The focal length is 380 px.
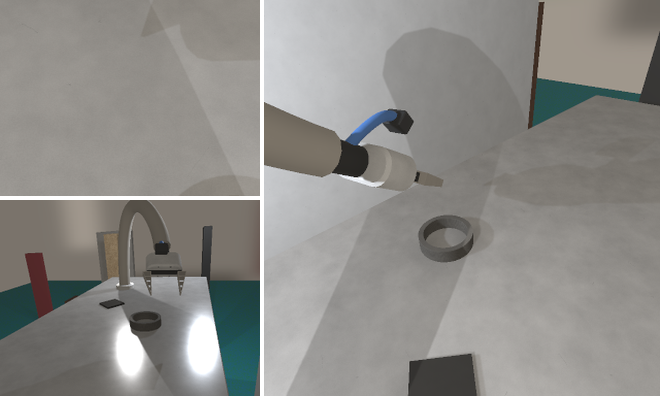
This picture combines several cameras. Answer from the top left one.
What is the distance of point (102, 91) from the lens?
24.9cm

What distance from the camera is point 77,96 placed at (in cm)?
24.6

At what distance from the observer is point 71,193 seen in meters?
0.21

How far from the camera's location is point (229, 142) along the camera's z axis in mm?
232

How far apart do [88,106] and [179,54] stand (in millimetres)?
78

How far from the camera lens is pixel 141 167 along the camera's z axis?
0.22 metres

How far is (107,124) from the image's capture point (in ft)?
0.77

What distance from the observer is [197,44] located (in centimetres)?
27.8

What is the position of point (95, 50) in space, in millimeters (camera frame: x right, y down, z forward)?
(-24, -33, 269)

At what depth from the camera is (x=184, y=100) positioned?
24.9cm

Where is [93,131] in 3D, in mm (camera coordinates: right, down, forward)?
(-22, 20, 232)

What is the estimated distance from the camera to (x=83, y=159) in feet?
0.72

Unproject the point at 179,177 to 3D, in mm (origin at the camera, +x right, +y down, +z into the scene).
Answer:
(29, 46, 217)

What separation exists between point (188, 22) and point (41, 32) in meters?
0.11
